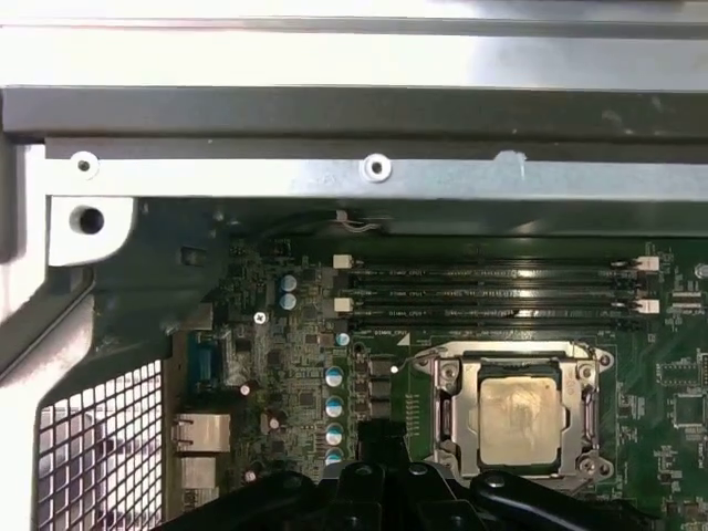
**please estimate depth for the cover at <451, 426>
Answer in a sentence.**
The camera is 217 millimetres from the cover at <451, 426>.

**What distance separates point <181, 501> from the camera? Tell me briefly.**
Looks like 197 millimetres.

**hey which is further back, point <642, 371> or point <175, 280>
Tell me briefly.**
Point <642, 371>.

